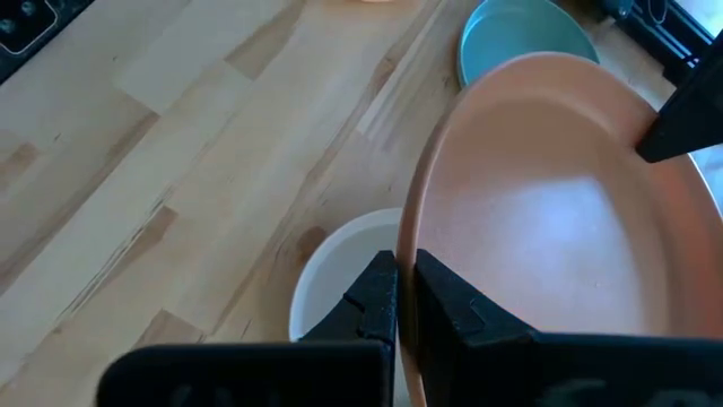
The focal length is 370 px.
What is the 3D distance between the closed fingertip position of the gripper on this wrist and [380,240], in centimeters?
21.6

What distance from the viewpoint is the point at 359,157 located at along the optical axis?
334 millimetres

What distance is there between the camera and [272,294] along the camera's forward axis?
0.961ft

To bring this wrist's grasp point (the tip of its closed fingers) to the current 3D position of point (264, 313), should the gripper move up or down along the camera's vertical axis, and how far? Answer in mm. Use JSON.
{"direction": "down", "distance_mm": 68}

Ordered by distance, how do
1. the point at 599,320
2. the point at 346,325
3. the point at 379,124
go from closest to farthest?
the point at 346,325 < the point at 599,320 < the point at 379,124

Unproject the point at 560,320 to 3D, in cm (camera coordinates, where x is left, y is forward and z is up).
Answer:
(-8.0, 15.1, -4.8)

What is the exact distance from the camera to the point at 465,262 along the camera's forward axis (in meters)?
0.13

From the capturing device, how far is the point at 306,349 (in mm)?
36

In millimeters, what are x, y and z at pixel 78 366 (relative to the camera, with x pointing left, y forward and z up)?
(198, 248, -111)

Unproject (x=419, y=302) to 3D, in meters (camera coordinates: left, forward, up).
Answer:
(-0.012, 0.086, -0.023)

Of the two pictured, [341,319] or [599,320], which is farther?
[599,320]

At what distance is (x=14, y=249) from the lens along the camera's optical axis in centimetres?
24.7

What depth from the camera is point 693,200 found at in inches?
7.09

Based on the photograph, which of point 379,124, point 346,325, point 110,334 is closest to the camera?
point 346,325

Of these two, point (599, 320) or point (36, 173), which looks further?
point (36, 173)

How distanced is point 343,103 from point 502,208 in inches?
8.98

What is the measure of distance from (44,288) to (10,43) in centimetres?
16.9

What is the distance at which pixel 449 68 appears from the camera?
1.245ft

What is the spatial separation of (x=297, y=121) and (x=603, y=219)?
24.3 cm

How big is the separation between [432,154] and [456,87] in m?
0.30

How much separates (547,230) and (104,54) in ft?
1.10

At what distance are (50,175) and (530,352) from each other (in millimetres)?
332

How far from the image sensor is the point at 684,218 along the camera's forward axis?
0.18 meters

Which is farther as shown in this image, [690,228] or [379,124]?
[379,124]

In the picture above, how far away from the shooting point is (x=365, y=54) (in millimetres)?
353

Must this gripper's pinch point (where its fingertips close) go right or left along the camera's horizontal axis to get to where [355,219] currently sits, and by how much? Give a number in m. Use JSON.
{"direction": "left", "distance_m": 0.021}

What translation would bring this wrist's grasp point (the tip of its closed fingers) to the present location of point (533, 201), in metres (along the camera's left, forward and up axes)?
(-0.059, 0.045, 0.020)
